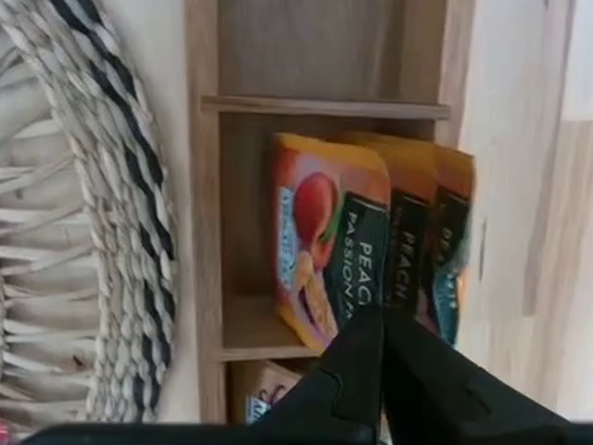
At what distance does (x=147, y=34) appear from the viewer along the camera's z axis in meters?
0.172

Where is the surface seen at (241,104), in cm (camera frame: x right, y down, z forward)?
(-1.5, -3.3, 13.8)

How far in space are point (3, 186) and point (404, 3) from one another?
155 millimetres

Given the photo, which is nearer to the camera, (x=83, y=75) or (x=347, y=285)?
(x=347, y=285)

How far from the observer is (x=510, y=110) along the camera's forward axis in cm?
19.5

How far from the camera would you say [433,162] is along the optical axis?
126mm

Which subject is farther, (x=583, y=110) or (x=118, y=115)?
(x=583, y=110)

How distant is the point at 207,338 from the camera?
6.04 inches

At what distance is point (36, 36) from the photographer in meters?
0.163

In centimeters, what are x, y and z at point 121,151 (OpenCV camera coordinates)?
(-6.1, -2.5, 17.6)

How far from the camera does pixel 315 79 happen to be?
17.8cm

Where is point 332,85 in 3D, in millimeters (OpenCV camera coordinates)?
(13, -50, 179)

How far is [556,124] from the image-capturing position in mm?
199

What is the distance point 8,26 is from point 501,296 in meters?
0.218

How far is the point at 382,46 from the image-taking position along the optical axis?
0.178 metres

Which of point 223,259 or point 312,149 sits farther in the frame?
point 223,259

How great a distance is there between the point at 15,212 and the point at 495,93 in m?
0.187

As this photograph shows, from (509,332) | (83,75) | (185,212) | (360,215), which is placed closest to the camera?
(360,215)

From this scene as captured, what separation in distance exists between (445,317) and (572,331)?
0.147 metres

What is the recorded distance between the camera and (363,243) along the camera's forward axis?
0.404 ft

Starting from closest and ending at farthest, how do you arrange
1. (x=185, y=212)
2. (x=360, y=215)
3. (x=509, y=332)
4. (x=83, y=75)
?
(x=360, y=215) → (x=83, y=75) → (x=185, y=212) → (x=509, y=332)

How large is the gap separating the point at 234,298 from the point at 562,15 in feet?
0.563

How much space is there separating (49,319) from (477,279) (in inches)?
7.03
